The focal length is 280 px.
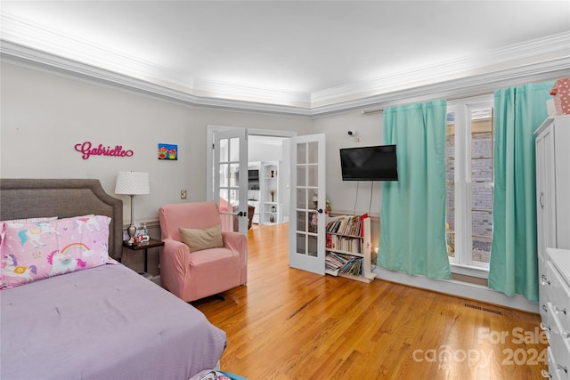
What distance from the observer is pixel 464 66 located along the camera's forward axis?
9.80 feet

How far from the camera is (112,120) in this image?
9.59 ft

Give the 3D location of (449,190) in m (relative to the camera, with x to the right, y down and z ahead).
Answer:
(1.95, 0.00, 3.27)

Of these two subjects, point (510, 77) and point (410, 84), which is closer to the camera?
point (510, 77)

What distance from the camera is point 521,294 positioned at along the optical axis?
8.87 ft

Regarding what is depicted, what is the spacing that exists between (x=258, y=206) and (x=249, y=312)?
5.63m

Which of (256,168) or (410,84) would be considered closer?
(410,84)

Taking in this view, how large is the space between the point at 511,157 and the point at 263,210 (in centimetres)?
639

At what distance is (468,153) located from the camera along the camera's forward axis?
122 inches

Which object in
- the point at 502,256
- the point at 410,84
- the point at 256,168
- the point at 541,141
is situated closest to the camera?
the point at 541,141

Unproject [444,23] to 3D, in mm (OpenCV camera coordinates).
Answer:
(1342, -1398, 2314)

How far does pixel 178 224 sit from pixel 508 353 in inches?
127

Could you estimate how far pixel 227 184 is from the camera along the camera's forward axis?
375 centimetres

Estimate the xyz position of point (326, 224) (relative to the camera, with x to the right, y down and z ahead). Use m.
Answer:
(0.60, 0.50, 3.98)

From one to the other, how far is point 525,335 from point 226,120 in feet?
12.8

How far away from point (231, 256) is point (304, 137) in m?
1.98

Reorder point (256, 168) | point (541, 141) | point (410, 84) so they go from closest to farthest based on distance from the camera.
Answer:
point (541, 141) → point (410, 84) → point (256, 168)

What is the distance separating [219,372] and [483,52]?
11.8 feet

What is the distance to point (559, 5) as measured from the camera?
2070 millimetres

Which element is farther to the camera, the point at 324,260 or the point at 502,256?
the point at 324,260

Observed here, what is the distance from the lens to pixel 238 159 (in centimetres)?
360

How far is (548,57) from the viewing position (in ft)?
8.46

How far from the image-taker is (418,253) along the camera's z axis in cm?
329
